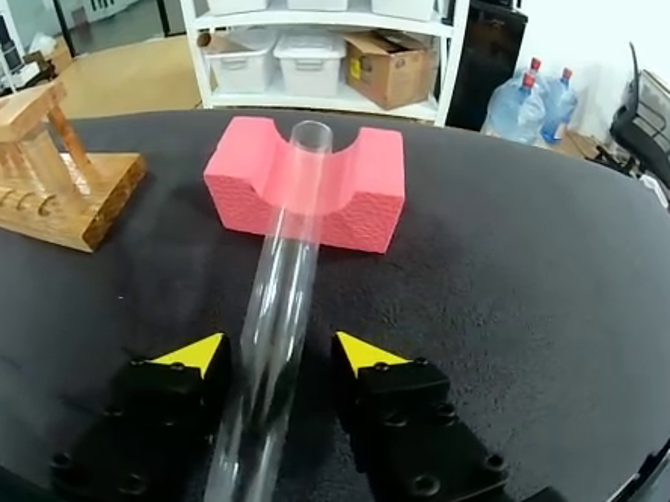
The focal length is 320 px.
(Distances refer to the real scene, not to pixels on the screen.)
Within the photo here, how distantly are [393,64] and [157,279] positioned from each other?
129.0 centimetres

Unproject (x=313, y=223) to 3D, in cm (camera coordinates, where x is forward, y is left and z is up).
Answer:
(12.7, 0.9, 1.1)

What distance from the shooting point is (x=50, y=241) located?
13.1cm

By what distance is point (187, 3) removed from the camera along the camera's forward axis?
36.24 inches

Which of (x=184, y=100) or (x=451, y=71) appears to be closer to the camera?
(x=451, y=71)

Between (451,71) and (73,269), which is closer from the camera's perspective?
(73,269)

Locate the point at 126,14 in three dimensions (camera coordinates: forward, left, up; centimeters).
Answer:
(217.6, 219.3, 256.9)

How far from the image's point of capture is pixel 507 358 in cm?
12.1

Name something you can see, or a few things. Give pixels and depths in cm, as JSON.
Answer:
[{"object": "dark table", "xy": [537, 294], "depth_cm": 14.0}, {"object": "pink foam block", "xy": [355, 195], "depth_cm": 12.2}, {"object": "wooden rack", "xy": [32, 166], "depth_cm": 9.6}, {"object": "test tube", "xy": [281, 272], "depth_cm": 11.3}]

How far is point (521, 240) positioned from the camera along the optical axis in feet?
0.521

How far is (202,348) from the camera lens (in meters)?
0.089

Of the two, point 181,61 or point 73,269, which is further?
point 181,61

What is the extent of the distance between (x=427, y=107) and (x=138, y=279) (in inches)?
59.18

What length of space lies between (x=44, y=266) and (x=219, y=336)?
0.421 ft

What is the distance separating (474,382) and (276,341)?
0.270ft

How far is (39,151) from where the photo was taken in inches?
3.60

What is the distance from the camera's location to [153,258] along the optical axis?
0.137 meters

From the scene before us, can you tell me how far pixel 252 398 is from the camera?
0.093m
